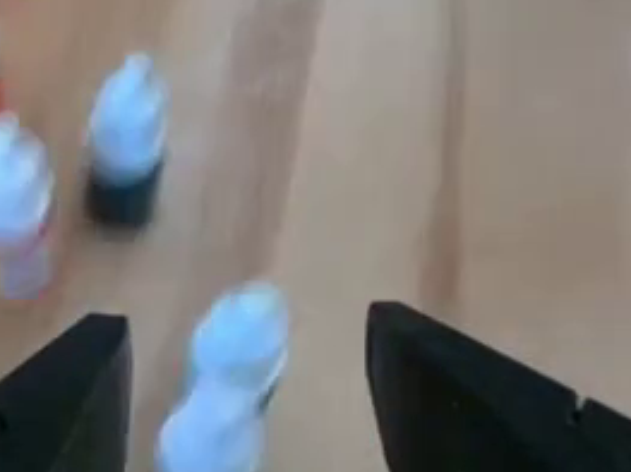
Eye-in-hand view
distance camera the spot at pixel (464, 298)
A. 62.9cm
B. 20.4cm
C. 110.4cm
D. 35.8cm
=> B
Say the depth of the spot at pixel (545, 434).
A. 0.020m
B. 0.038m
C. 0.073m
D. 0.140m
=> C
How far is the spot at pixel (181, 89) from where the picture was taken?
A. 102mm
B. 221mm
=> B
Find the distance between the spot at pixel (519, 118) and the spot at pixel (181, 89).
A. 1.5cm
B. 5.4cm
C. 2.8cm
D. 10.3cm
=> D
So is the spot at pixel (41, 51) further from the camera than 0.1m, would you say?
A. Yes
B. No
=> A
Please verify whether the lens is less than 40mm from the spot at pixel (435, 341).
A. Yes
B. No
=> B
